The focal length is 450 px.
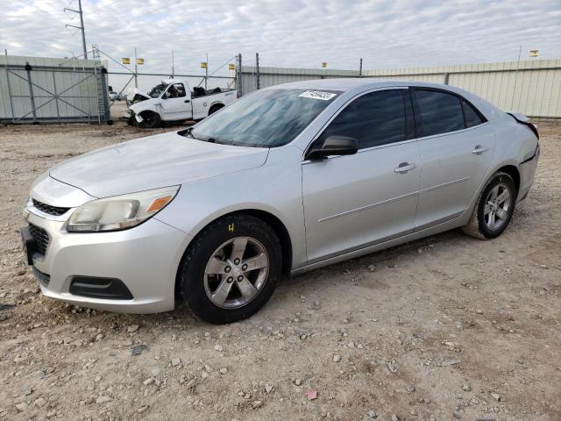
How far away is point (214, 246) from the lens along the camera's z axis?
9.01 ft

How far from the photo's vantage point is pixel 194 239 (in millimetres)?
2697

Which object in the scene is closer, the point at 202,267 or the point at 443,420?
the point at 443,420

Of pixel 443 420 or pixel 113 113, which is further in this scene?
pixel 113 113

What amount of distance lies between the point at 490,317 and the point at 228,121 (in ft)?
8.31

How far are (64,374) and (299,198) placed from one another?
174 cm

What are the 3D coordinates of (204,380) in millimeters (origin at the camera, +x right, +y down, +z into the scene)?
(-411, 919, 2453)

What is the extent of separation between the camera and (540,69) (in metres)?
17.4

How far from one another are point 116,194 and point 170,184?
31cm

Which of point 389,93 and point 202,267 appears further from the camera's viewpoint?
point 389,93

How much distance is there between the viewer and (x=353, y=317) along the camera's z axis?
3111mm

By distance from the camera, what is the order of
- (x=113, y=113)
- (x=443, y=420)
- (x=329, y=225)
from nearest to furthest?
(x=443, y=420)
(x=329, y=225)
(x=113, y=113)

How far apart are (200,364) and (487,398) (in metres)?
1.55

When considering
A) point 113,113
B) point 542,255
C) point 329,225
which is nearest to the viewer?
point 329,225

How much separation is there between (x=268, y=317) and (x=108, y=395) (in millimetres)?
1131

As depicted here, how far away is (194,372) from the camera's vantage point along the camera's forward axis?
252 cm

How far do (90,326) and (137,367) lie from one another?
60cm

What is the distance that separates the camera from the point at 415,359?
2.65 metres

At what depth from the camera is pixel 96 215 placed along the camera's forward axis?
2588 millimetres

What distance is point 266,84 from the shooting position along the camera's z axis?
22297 millimetres

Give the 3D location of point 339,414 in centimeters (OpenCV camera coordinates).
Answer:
(29, 100, 222)

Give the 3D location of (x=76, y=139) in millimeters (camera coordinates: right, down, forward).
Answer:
(-6346, -2225, 14094)

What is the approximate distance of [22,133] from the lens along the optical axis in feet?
50.3
